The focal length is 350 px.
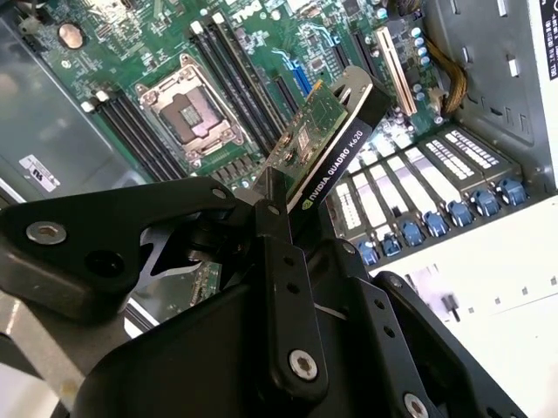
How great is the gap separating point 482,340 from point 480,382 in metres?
0.602

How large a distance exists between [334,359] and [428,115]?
336 millimetres

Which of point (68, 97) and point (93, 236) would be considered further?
point (68, 97)

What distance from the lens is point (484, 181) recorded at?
273 millimetres

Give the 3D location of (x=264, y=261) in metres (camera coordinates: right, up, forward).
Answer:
(-0.003, -0.013, 0.087)

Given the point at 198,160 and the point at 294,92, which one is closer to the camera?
the point at 294,92

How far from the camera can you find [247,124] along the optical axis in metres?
0.355

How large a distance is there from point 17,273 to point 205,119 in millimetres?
309

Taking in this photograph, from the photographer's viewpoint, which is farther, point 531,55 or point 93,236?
point 531,55

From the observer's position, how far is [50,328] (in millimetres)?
62

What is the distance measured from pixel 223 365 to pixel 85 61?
35.6 centimetres

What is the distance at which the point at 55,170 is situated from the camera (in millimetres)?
284

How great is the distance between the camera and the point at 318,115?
146 millimetres

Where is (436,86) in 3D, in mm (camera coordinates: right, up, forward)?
(155, 119, 336)

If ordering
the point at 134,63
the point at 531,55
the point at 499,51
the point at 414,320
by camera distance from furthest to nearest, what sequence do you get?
the point at 134,63, the point at 499,51, the point at 531,55, the point at 414,320

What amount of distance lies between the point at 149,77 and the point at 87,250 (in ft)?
1.011

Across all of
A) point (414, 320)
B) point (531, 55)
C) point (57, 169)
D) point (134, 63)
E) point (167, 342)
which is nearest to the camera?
point (167, 342)

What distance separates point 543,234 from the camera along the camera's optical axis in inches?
17.93

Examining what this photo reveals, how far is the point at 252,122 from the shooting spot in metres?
0.354

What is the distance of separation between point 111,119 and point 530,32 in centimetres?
35.2

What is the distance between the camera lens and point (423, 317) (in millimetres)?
97

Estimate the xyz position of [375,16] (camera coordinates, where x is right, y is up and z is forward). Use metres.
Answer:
(0.087, 0.171, 0.306)

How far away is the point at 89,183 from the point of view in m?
0.312
